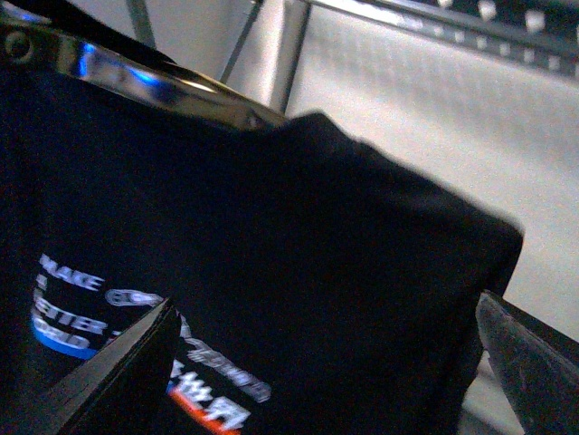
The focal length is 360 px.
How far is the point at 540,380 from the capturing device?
77 mm

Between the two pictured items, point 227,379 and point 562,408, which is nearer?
point 562,408

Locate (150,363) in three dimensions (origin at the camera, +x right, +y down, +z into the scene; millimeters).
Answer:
(-32, 33, 84)

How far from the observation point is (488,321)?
95 mm

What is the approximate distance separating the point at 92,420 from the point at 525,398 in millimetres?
92

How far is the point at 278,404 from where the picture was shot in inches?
9.98

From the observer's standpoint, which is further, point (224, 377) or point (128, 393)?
point (224, 377)

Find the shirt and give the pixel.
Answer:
[298,273]

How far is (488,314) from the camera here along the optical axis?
9.4 centimetres

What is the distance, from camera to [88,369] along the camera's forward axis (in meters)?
0.07

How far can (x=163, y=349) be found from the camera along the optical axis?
9.0cm

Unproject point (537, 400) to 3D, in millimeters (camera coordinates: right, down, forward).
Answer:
(55, 39, 79)

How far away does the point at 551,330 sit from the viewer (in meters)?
0.08

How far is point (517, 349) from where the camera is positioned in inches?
3.28

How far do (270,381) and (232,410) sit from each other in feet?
0.14

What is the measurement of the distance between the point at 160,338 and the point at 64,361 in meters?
0.27

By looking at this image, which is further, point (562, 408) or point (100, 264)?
point (100, 264)

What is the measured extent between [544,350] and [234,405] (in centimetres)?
24.0
